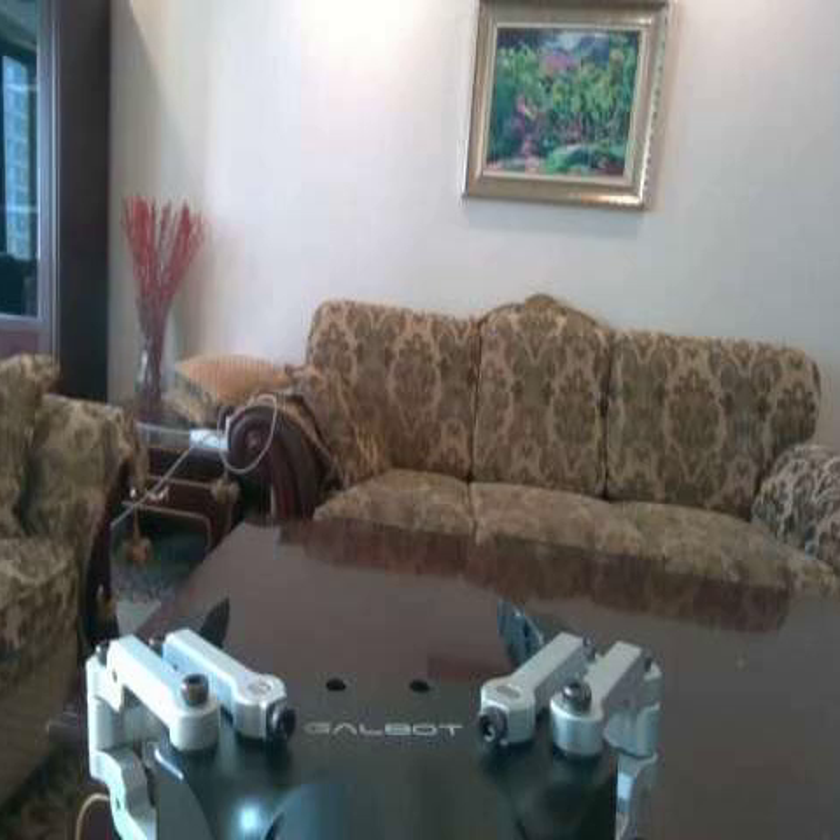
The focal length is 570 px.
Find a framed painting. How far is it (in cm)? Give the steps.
Pixel: (567, 69)
Endpoints: (475, 90), (656, 105)
Apparent size = sqrt((656 - 475)^2 + (105 - 90)^2) = 182 px
Real size: about 77.8 cm
Distance = focal length * real size / apparent size = 570 * 77.8 / 182 = 243.7 cm
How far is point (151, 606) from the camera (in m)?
2.162
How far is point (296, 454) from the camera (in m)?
1.959
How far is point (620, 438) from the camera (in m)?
2.301
